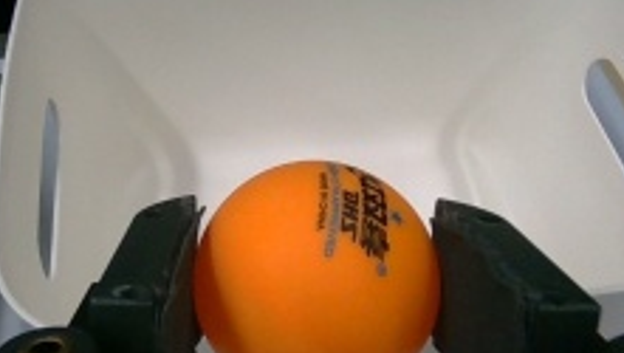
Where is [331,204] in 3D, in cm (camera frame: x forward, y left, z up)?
(7.5, -0.2, -0.3)

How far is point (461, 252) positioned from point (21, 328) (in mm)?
287

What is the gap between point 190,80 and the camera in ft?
1.07

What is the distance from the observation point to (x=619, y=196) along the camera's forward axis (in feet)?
0.96

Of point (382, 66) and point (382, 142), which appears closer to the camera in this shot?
point (382, 66)

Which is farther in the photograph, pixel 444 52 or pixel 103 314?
pixel 444 52

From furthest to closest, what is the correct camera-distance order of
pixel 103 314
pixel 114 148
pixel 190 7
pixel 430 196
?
pixel 430 196 → pixel 114 148 → pixel 190 7 → pixel 103 314

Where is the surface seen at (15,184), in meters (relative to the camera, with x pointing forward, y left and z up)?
(0.195, 0.098, -0.003)

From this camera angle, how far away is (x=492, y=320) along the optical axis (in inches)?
2.99

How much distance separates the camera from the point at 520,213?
35.9 cm

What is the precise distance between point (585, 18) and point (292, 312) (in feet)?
0.94

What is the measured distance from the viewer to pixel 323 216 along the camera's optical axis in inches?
2.89

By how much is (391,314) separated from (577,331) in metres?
0.02

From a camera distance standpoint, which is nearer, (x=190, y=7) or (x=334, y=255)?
(x=334, y=255)

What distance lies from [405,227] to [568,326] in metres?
0.02

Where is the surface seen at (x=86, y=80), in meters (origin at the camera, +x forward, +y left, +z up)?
(0.284, 0.107, 0.046)

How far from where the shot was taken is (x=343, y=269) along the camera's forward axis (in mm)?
71

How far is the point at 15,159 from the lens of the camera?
0.655 ft

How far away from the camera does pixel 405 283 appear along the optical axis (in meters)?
0.08

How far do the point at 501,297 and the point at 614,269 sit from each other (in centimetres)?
25.1

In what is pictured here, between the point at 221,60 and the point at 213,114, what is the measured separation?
1.59 inches

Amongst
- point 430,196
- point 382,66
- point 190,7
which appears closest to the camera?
point 190,7

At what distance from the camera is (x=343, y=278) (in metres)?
0.07
